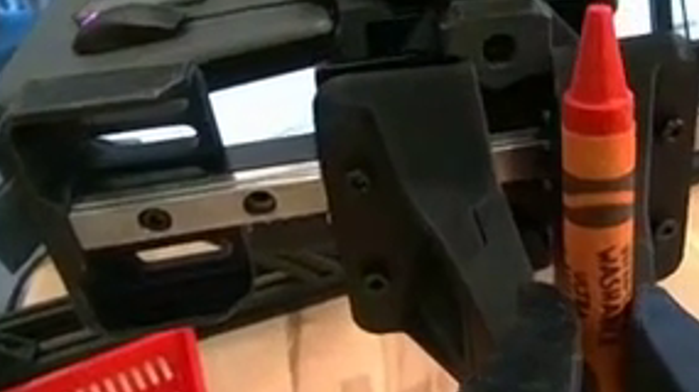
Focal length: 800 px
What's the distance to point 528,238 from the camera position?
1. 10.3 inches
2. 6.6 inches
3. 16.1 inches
2. 6.6 inches

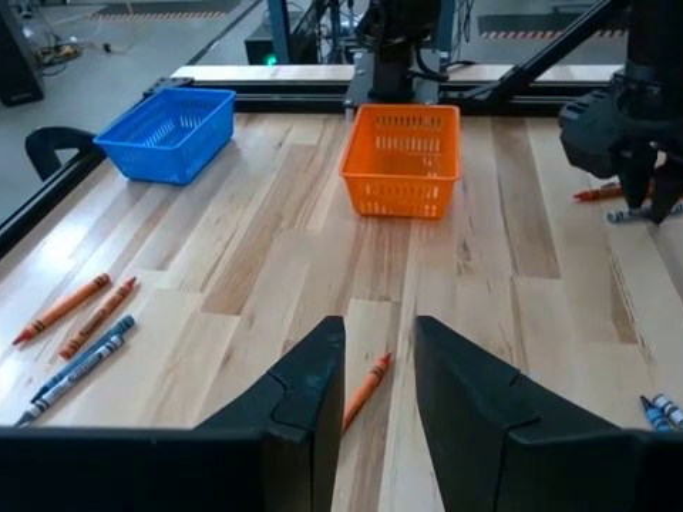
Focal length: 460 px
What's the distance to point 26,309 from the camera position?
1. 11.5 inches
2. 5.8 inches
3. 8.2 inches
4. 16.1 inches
4. 16.1 inches

